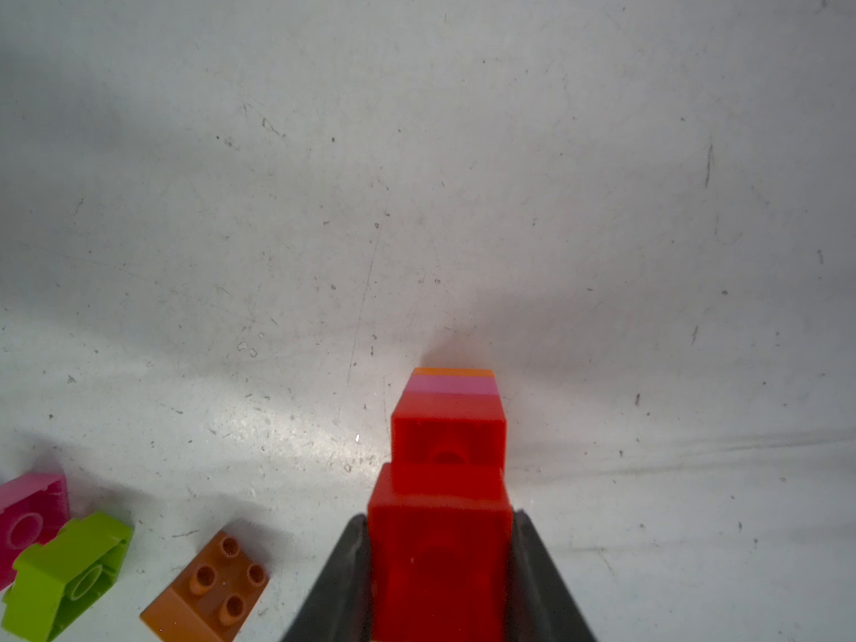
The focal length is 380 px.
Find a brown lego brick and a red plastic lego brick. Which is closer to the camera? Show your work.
Brown lego brick: pixel (197, 614), depth ≈ 14.2 cm
Red plastic lego brick: pixel (441, 515), depth ≈ 8.0 cm
Comparison: 8.0 < 14.2
Closer to the camera: red plastic lego brick
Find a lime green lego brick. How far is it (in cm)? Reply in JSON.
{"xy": [69, 569], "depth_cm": 14.9}
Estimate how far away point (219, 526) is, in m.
0.170
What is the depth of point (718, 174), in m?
0.140
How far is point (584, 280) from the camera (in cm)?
14.8
